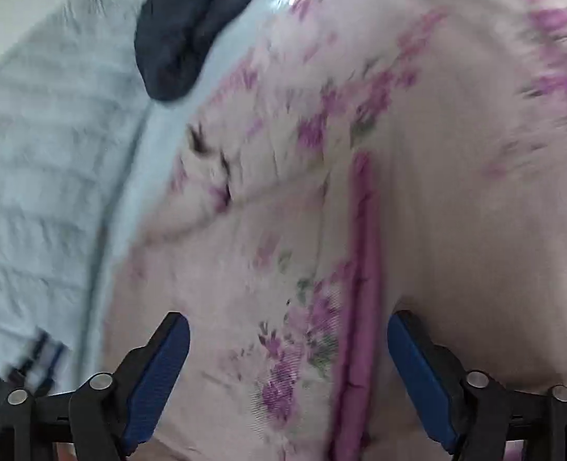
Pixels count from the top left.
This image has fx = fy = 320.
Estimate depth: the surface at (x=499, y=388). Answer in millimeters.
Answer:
61 millimeters
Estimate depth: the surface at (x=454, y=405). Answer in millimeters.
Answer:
61 millimeters
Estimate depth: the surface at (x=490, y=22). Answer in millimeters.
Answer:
102 millimeters
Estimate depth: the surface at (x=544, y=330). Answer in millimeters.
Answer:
66 millimeters
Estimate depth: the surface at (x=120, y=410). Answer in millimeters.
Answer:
62 millimeters
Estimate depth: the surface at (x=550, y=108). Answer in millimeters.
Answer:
78 millimeters
